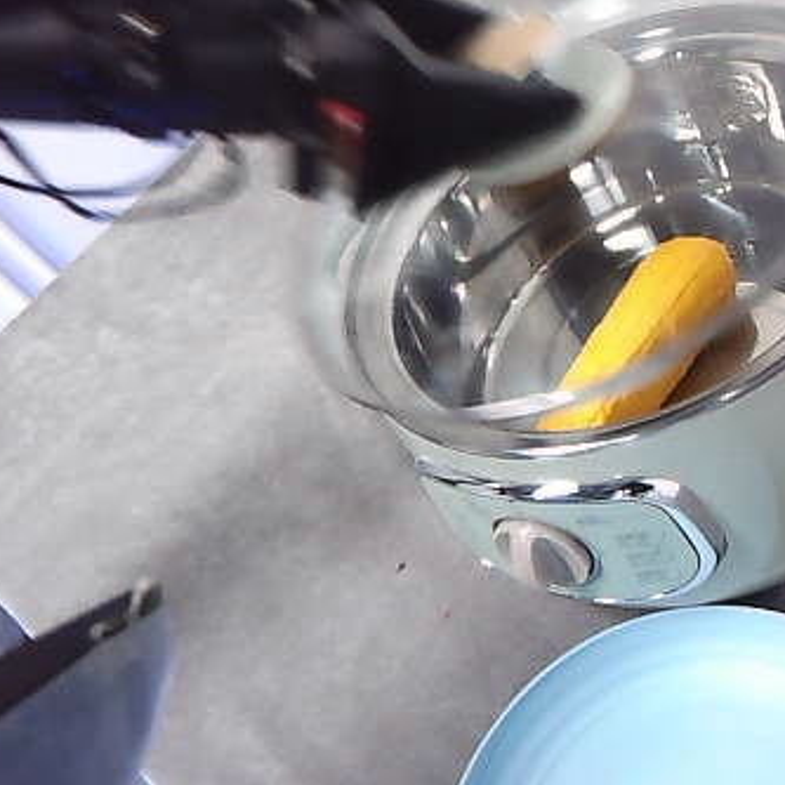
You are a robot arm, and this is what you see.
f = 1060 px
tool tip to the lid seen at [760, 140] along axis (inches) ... 14.7
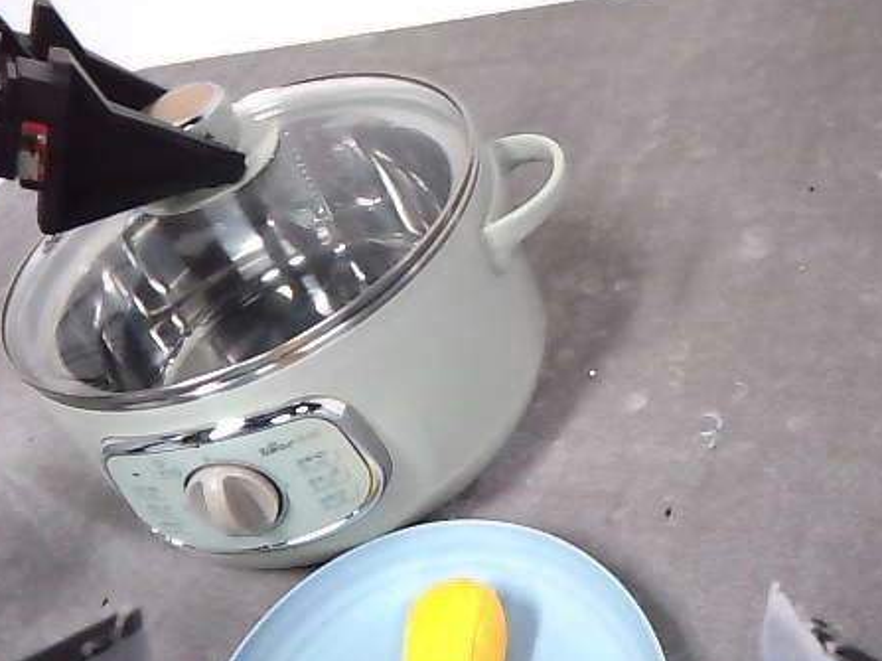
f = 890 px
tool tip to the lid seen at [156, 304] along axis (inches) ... 14.9
